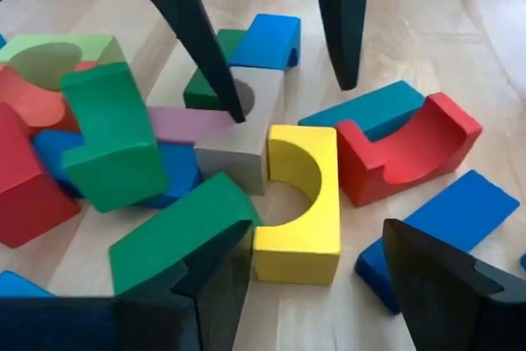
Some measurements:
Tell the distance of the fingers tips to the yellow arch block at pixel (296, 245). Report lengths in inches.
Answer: 0.4in
